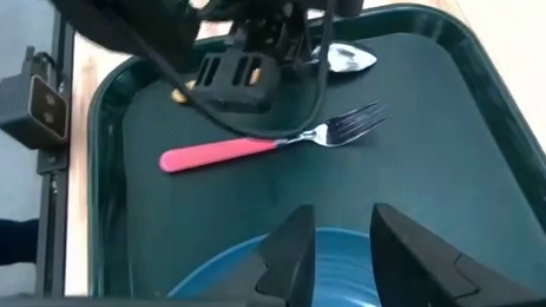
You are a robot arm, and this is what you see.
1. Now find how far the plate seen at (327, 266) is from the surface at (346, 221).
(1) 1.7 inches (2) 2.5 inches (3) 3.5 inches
1
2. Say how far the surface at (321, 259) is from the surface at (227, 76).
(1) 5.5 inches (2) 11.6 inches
1
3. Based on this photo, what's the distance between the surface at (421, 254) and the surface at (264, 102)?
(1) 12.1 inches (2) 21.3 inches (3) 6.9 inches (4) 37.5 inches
3
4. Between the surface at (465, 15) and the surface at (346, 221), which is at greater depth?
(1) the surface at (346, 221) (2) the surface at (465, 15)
2
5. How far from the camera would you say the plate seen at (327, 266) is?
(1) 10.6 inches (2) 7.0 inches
1
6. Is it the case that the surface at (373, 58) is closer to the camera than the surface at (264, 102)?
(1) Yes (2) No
2
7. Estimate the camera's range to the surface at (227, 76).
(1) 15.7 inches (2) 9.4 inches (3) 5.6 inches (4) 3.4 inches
2
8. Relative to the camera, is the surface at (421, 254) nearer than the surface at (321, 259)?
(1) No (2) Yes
2
